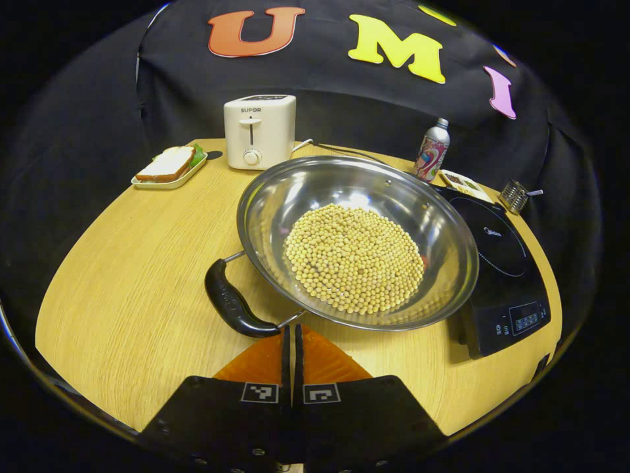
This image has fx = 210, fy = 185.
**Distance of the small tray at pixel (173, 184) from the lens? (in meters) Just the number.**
0.295

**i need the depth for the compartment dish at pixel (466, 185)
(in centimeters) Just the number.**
45.0

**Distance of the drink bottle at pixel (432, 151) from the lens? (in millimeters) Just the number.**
376

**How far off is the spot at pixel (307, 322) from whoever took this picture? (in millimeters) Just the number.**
182

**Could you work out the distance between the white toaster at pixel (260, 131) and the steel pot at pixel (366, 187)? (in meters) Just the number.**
0.203

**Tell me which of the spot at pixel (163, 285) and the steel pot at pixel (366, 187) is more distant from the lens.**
steel pot at pixel (366, 187)

